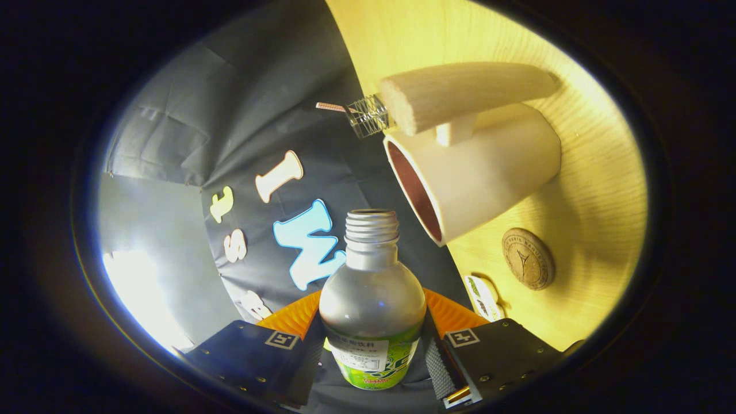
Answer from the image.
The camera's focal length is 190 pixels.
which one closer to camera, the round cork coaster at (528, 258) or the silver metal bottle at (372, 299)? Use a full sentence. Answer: Between the round cork coaster at (528, 258) and the silver metal bottle at (372, 299), the one closer to the camera is the silver metal bottle.
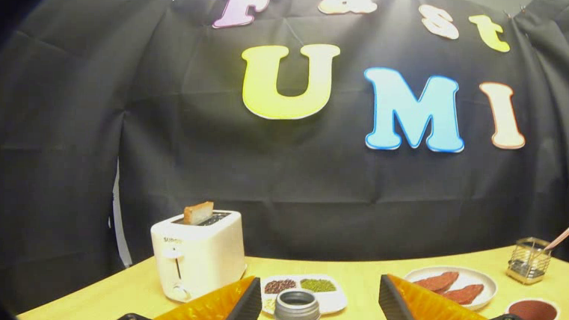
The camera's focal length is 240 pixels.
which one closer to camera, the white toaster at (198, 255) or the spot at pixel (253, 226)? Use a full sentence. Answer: Between the white toaster at (198, 255) and the spot at pixel (253, 226), the one closer to the camera is the white toaster at (198, 255).
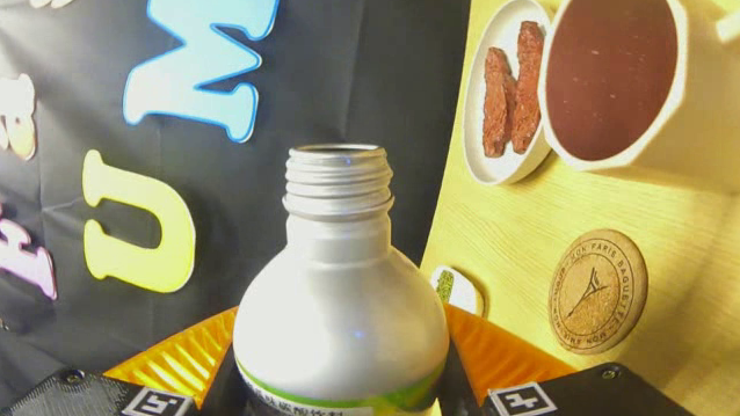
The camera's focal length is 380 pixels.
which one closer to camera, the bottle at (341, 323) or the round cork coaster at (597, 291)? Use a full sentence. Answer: Between the bottle at (341, 323) and the round cork coaster at (597, 291), the one closer to the camera is the bottle.
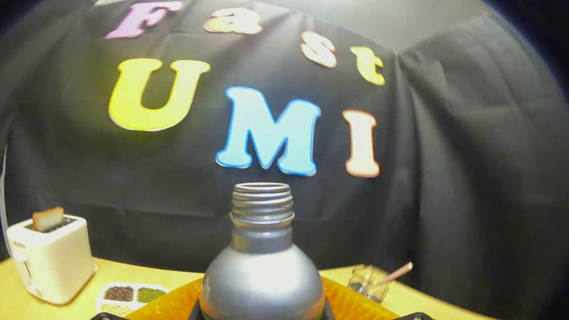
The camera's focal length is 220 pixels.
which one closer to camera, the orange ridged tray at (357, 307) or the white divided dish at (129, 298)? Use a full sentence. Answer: Between the orange ridged tray at (357, 307) and the white divided dish at (129, 298), the one closer to the camera is the orange ridged tray.
